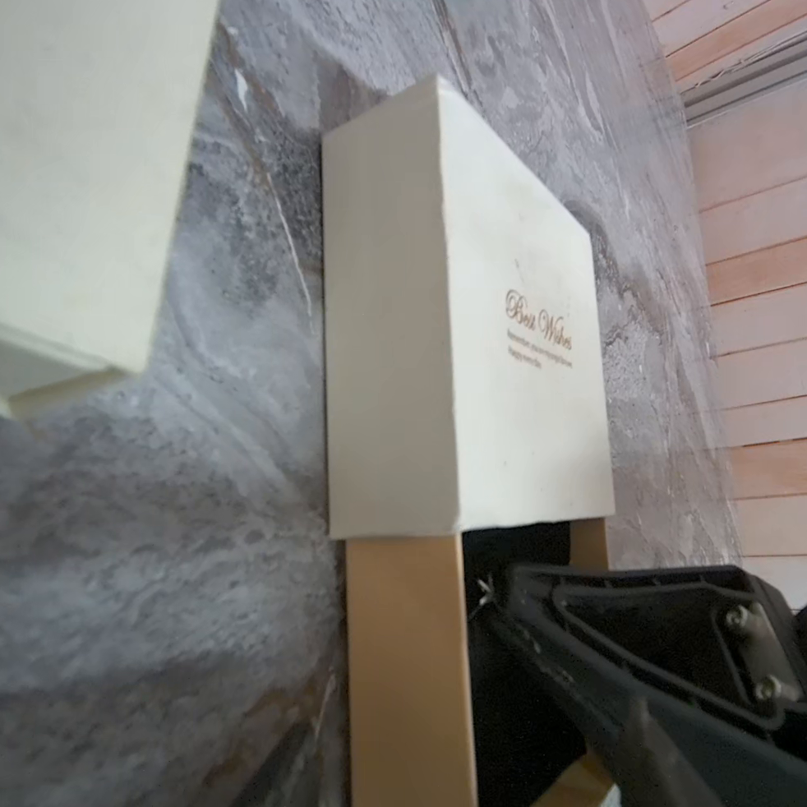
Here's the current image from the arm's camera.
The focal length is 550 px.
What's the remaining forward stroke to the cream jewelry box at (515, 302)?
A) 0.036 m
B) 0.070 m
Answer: B
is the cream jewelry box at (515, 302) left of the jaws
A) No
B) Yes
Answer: A
